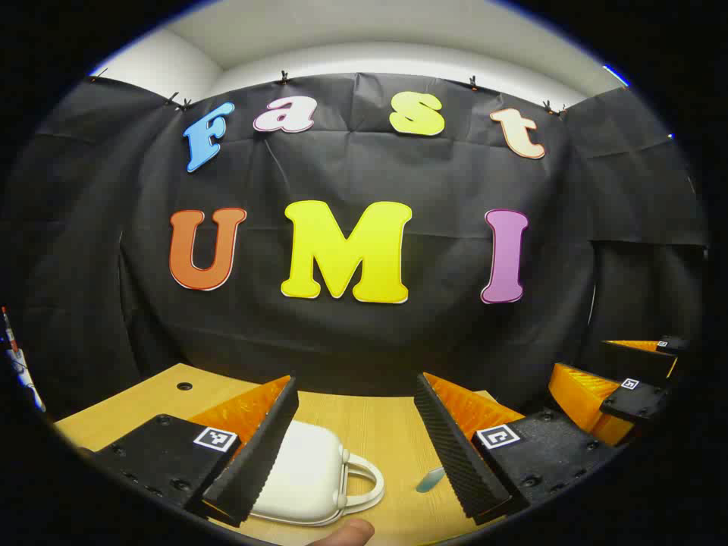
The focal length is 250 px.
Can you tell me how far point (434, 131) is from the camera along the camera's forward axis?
0.607 metres

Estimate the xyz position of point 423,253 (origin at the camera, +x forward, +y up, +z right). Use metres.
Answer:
(0.606, 0.057, 0.154)

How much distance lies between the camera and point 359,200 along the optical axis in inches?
23.73

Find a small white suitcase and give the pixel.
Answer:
[305,474]

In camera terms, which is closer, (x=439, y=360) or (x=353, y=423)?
(x=353, y=423)

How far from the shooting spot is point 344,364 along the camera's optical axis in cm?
60.9

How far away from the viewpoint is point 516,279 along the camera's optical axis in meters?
0.606

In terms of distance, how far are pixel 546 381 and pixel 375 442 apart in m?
0.672

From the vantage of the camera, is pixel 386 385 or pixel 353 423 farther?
pixel 386 385

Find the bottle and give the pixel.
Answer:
(430, 479)

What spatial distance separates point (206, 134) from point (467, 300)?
3.598ft

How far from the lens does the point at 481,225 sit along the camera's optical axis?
0.609 metres

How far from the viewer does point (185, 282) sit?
1.947 feet

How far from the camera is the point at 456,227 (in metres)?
0.609

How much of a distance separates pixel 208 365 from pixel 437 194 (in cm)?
90.4

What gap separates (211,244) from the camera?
602 mm

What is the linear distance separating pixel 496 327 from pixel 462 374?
0.192 m

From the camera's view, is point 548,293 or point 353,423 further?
point 548,293

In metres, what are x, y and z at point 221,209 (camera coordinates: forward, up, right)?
(0.608, 0.217, -0.425)

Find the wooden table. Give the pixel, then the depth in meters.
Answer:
(362, 425), 0.472 meters
